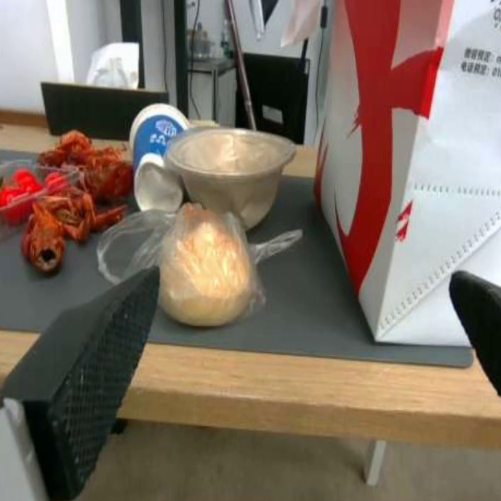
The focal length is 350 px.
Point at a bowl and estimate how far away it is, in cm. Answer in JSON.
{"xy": [234, 161], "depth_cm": 50.4}
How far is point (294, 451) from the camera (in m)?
1.154
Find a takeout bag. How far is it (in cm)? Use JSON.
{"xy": [469, 147], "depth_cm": 23.4}
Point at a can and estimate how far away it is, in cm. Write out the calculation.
Position in the image: (159, 122)
Edges: (152, 208), (162, 104)
Span in pixels = √((162 − 152)² + (208 − 104)²) = 104 px
Real span ≈ 13.3 cm
Depth = focal length × real span ÷ span in pixels = 350 × 13.3 ÷ 104 = 44.8 cm
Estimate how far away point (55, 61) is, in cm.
77.1
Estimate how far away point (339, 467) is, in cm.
112.3
